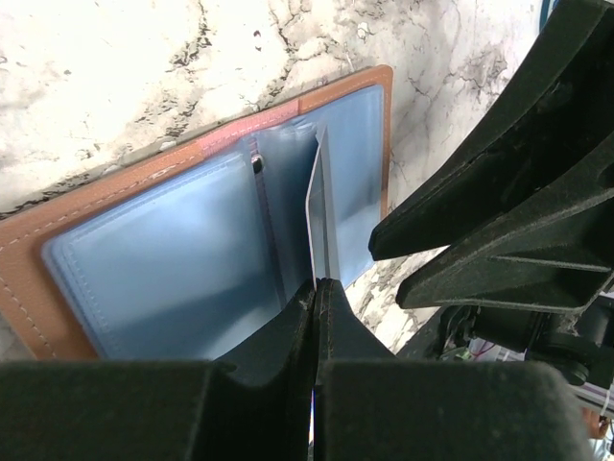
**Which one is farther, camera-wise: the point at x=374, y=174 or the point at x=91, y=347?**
the point at x=374, y=174

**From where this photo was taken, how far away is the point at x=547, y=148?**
~16.3 centimetres

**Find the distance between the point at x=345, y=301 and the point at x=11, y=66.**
~9.3 centimetres

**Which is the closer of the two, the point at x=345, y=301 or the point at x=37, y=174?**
the point at x=37, y=174

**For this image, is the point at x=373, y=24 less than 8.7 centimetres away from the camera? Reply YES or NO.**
NO

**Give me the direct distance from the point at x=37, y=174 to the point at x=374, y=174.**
~13.6 centimetres

